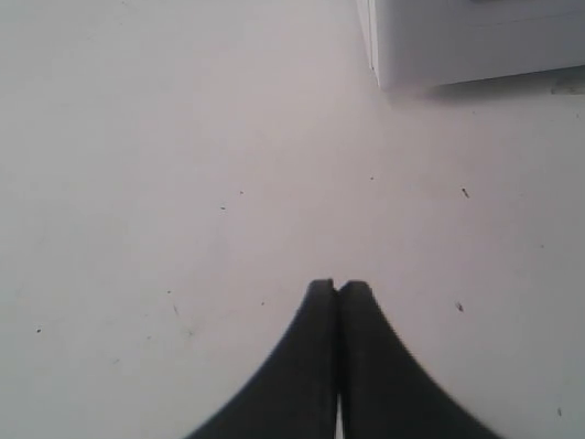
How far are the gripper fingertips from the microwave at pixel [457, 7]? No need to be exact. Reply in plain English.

Around 255 mm, I'd say.

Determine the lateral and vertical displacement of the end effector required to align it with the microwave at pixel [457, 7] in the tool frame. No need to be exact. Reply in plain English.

The gripper should go 73 mm right and 52 mm up.

